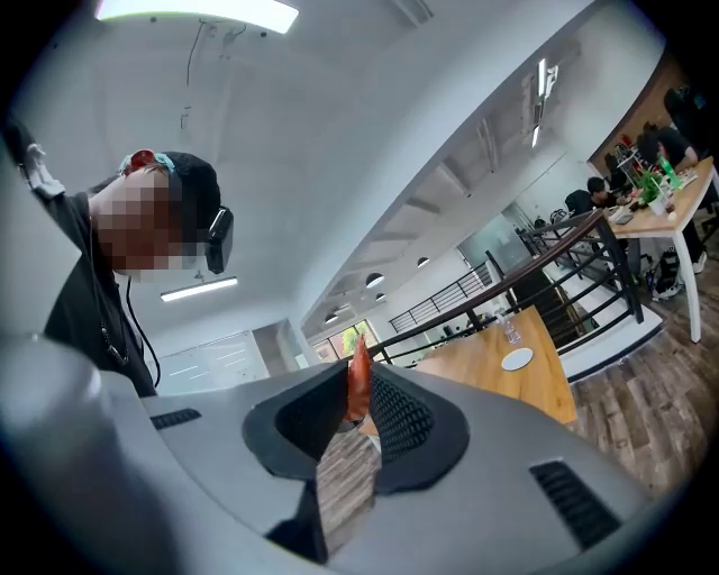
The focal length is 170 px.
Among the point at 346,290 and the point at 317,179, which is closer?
the point at 317,179

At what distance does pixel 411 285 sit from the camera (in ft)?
24.95

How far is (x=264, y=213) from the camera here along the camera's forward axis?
8.150 feet

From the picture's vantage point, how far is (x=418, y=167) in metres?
1.21

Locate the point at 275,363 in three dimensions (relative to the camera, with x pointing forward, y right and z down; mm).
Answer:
(5141, -2876, 2740)

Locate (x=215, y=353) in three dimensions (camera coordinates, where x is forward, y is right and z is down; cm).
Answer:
(244.4, -267.5, 129.6)

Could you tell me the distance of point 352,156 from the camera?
5.550 feet

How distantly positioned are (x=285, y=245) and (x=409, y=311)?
6220mm

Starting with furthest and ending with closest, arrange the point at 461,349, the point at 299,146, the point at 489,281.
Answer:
the point at 489,281
the point at 299,146
the point at 461,349

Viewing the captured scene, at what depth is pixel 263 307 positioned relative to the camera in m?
3.33

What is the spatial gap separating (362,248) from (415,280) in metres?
5.97

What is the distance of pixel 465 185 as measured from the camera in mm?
4552

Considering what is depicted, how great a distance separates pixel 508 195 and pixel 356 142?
5816mm

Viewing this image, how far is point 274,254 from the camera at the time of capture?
10.981ft

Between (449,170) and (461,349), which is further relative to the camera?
(449,170)

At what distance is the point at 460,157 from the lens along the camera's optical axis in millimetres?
3260

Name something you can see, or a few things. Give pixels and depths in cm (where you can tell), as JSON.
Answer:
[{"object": "shrimp", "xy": [357, 393]}, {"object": "wooden table", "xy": [484, 375], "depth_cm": 64.0}, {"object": "dark railing", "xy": [527, 272]}, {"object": "white plate", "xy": [517, 358]}, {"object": "clear bottle", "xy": [512, 328]}]

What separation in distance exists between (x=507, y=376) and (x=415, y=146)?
5.544 ft
